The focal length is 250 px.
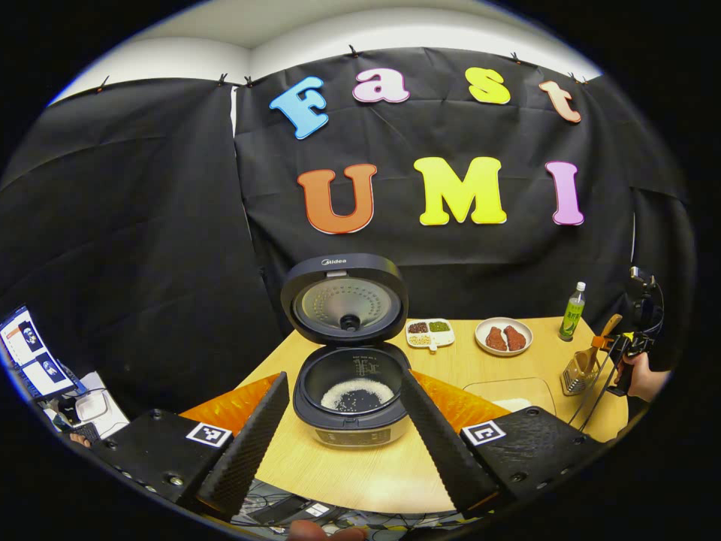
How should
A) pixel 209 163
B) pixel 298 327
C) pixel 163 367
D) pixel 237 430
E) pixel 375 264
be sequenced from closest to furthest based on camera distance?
pixel 237 430 < pixel 375 264 < pixel 298 327 < pixel 163 367 < pixel 209 163

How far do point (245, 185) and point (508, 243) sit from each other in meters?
1.11

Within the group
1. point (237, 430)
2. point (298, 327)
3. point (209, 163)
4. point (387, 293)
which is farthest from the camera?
point (209, 163)

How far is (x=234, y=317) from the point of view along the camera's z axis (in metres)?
0.88

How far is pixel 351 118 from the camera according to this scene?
76.5 centimetres

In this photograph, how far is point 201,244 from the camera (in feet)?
2.48

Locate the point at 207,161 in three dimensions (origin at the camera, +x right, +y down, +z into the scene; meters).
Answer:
(-0.607, -0.503, 0.723)

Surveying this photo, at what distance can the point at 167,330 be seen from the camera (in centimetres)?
62.6

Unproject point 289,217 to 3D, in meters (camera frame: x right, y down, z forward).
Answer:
(-0.290, -0.248, 0.934)

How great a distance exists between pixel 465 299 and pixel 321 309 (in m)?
0.66

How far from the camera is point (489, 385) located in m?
0.45

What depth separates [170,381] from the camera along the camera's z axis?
0.60 m

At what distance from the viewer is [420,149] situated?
0.76 metres

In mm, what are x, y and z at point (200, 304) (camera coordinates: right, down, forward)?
(-603, 146, 750)

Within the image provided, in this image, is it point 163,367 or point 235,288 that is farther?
point 235,288

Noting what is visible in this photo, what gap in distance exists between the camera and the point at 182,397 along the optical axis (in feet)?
2.04

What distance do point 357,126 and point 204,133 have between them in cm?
63.8

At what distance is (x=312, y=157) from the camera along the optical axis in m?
0.85

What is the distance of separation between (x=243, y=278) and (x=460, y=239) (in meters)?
0.88

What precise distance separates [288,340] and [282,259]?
0.41 metres

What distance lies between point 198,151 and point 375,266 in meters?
0.90

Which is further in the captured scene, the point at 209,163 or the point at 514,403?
the point at 209,163
